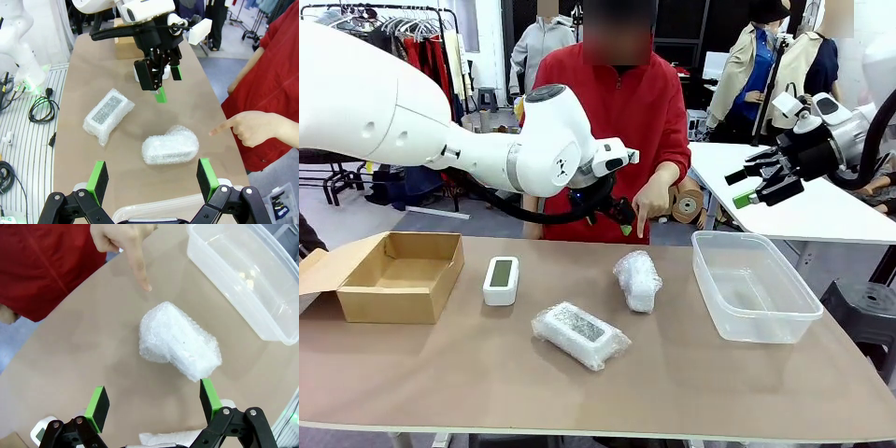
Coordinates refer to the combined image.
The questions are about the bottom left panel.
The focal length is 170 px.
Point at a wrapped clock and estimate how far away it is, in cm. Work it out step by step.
Pixel: (180, 341)
Endpoints: (142, 317), (211, 373)
Apparent span = sqrt((211 - 142)^2 + (373 - 317)^2) = 89 px
Real span: about 14.8 cm
Distance = focal length * real span / apparent span = 170 * 14.8 / 89 = 28.3 cm
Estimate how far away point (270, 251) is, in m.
0.316
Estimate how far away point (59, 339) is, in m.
0.330
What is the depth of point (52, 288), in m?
0.374
